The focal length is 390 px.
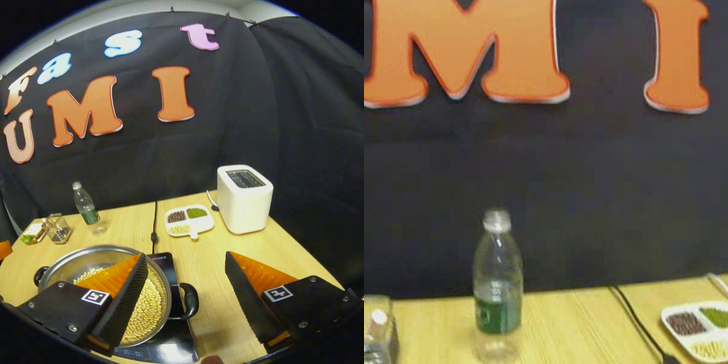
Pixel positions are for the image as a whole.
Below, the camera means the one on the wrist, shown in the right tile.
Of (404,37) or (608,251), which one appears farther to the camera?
(608,251)

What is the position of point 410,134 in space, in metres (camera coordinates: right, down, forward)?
(-0.238, -0.104, 0.662)

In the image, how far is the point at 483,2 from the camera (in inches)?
24.48

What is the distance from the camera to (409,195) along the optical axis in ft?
2.27

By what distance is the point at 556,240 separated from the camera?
0.76m

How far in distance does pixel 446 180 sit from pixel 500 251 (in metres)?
0.31

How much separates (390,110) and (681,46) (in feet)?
1.89

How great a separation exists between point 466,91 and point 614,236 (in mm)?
430

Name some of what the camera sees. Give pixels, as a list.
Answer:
- water bottle [497,286]

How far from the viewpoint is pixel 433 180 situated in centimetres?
69.1

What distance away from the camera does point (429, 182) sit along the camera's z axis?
691 mm

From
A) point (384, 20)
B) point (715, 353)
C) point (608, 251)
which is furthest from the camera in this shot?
point (608, 251)

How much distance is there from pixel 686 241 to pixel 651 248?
0.09 meters

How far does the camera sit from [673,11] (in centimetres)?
67.8

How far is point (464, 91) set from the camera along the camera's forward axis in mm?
658

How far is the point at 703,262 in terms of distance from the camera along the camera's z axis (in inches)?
32.46

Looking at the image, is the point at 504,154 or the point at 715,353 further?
the point at 504,154

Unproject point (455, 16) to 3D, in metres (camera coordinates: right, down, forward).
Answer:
(-0.141, -0.342, 0.619)
